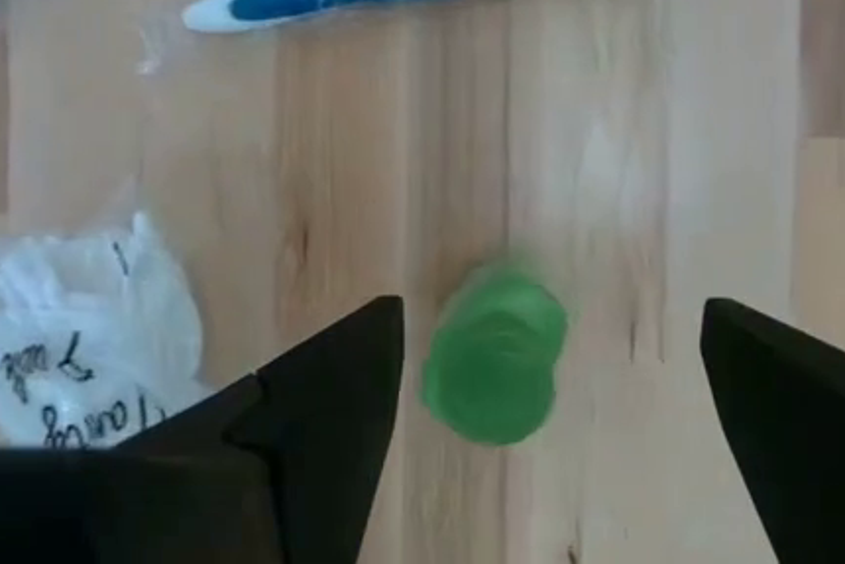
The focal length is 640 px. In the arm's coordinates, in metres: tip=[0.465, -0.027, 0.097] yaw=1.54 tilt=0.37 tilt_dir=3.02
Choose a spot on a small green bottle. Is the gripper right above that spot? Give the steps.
Small green bottle: at (500, 335)
Going straight down, the gripper lands at: (516, 271)
Gap right in the image ≈ -0.009 m
Gap up in the image ≈ -0.005 m
Image right, in the arm's axes = (cos(yaw), sin(yaw)) = (cos(1.54), sin(1.54)) = (0.031, 1.000)
Image up, in the arm's axes = (-sin(yaw), cos(yaw)) = (-1.000, 0.031)
Move = gap right * image right + gap up * image up = -0.009 * (0.031, 1.000) + (-0.005) * (-1.000, 0.031) = (0.005, -0.009) m
Target = tip + move = (0.465, -0.027) + (0.005, -0.009) = (0.470, -0.036) m
Length of the move = sqrt(0.005^2 + (-0.009)^2) = 0.010 m
Lined up (within 0.02 m)? 0.010 < 0.02, so yes
